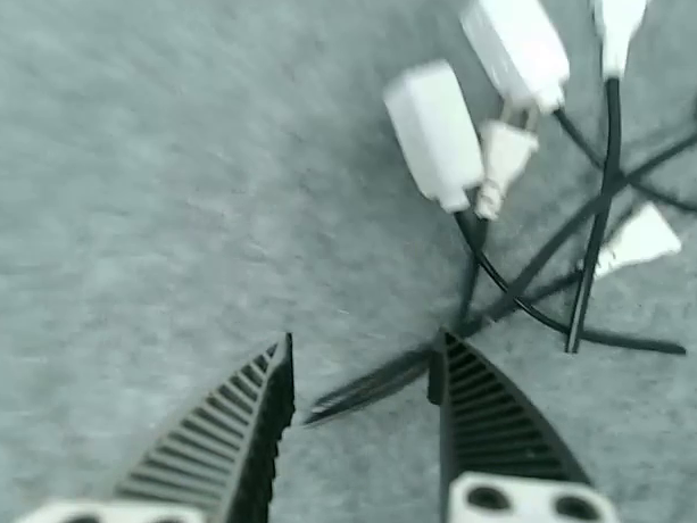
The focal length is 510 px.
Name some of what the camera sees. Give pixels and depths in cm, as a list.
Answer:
- plug (505,156): 22.4 cm

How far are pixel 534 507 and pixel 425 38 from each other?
0.705ft

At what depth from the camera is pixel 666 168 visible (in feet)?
0.764

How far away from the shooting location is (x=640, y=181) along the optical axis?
0.232 meters

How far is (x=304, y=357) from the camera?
0.225 meters

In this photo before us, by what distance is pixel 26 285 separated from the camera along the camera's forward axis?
0.742ft

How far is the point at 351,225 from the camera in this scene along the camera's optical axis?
229 mm

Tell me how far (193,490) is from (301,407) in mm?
148

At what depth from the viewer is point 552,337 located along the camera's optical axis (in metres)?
0.227

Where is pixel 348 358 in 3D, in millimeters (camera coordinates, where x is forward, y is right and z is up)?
(226, 0, -43)

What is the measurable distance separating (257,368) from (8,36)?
0.740 ft

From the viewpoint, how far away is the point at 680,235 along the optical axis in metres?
0.230

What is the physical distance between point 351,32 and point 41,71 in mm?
143

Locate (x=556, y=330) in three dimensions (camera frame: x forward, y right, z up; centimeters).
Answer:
(22.7, 9.2, -3.0)

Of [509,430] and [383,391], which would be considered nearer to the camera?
[509,430]

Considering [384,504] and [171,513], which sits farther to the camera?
[384,504]

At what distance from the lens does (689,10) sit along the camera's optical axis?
0.783 ft
